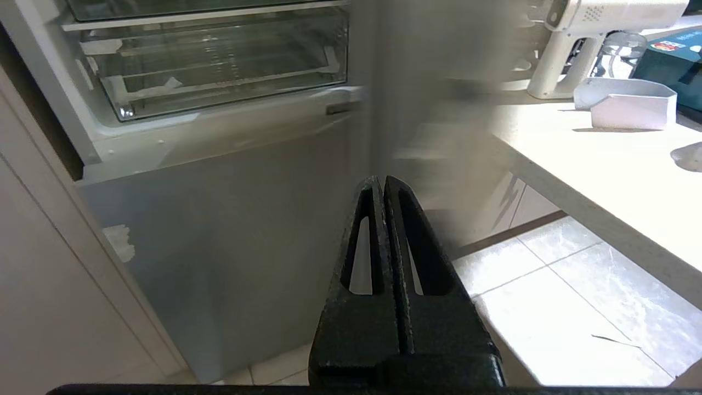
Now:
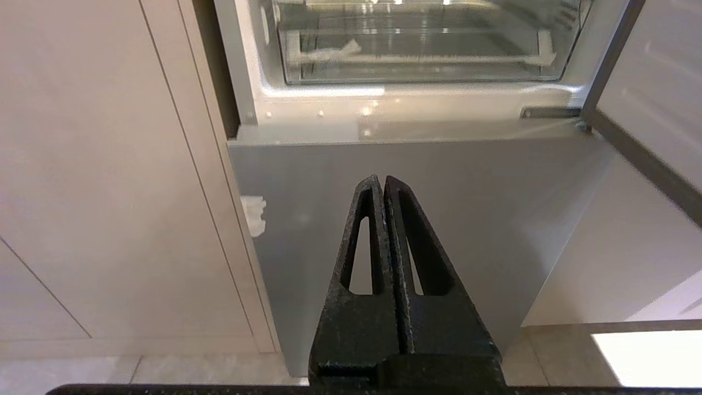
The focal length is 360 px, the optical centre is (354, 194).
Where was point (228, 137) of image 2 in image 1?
[74, 179]
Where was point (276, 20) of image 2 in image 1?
[94, 69]
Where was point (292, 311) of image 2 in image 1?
[185, 320]
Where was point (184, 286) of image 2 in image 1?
[63, 335]
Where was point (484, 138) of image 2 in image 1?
[299, 136]
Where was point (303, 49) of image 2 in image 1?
[129, 90]
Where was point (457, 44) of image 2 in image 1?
[262, 67]
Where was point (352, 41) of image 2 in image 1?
[171, 78]
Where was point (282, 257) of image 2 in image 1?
[160, 272]
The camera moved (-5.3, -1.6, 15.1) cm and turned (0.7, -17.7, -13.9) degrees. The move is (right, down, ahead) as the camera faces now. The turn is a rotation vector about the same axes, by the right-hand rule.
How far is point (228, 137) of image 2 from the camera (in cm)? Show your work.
Match in image 1: (74, 179)
Lens distortion: small
Corrected for the turn = (74, 179) rotated by (-0.7, 17.7, 13.9) degrees = (230, 141)
Parallax in y = 141 - 137 = 4 px, too small to triangulate
Depth by eye ~ 58.6 cm
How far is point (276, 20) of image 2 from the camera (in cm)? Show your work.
Match in image 1: (94, 69)
Lens distortion: small
Corrected for the turn = (94, 69) rotated by (-0.7, 17.7, 13.9) degrees = (266, 52)
Parallax in y = 52 - 20 = 32 px
Pixels from centre = 52 - 194 = -142 px
Depth = (focal length * move down - pixels from centre * move ahead) / parallax = (360 * (-1.6) - (-142) * 15.1) / 32 = (-576 - (-2144.2)) / 32 = 1568.2 / 32 = 49.0 cm
